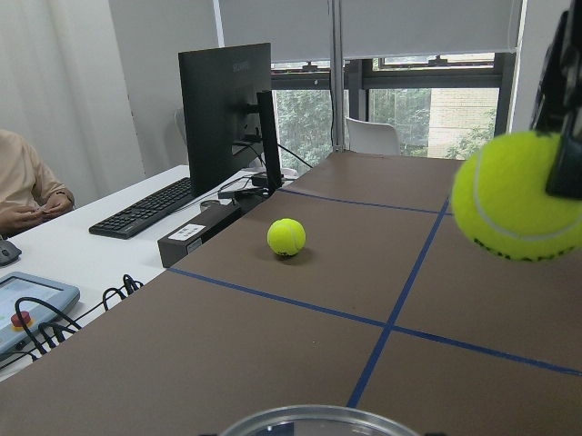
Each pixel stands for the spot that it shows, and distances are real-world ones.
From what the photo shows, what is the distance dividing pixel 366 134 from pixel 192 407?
1794 mm

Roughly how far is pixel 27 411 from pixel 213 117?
70.6cm

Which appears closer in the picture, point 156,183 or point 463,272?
point 463,272

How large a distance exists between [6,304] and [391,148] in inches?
65.02

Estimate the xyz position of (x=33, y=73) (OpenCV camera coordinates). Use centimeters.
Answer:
(-124.0, -70.6, 202.0)

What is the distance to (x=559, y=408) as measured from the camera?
0.434 meters

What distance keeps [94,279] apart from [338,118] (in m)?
0.843

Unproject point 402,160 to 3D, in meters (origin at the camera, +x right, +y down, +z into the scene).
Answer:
(0.325, -0.174, 1.234)

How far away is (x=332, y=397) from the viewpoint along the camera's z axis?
46.9cm

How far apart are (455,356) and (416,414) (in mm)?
106

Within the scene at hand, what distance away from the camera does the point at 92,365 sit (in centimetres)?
54.0

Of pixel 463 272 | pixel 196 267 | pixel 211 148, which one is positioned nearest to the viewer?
pixel 463 272

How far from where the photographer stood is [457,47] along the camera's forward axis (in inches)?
86.23

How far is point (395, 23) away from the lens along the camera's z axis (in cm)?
225.8

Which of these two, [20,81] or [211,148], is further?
[20,81]

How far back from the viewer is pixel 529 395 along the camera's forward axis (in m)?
0.452

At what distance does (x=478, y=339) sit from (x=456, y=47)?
205.6 cm

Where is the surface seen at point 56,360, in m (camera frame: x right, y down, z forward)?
(-0.308, 0.185, 0.553)

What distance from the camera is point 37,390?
506 mm

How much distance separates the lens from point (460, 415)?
43.5 centimetres

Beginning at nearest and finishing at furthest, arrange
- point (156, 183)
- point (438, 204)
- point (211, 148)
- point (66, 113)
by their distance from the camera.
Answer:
1. point (438, 204)
2. point (211, 148)
3. point (156, 183)
4. point (66, 113)

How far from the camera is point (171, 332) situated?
59.0 centimetres

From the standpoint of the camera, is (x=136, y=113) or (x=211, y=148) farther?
(x=136, y=113)
